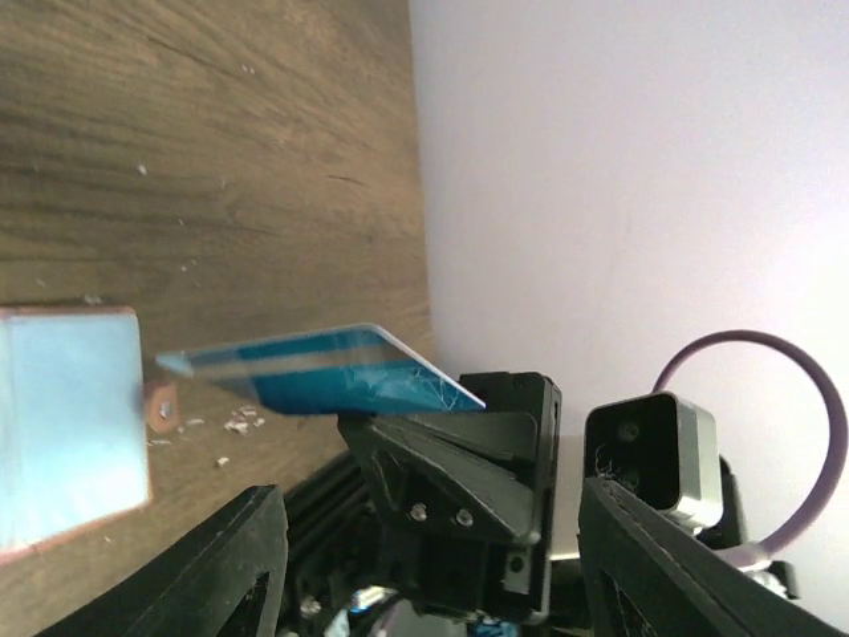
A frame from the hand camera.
Align with the card holder @ <65, 418>: left or right?
A) left B) right
Answer:
A) left
How far forward until the jaws are level with the blue card @ <311, 377>?
A) 6.0 centimetres B) 3.2 centimetres
Answer:
A) 6.0 centimetres
Does the end effector have to travel left to line up with the blue card @ <311, 377>?
A) No B) Yes
Answer:
B) Yes
Forward gap along the approach axis between gripper tips and the card holder @ <65, 418>?
A) 21.0 centimetres B) 11.4 centimetres C) 38.5 centimetres D) 70.6 centimetres
Answer:
B) 11.4 centimetres
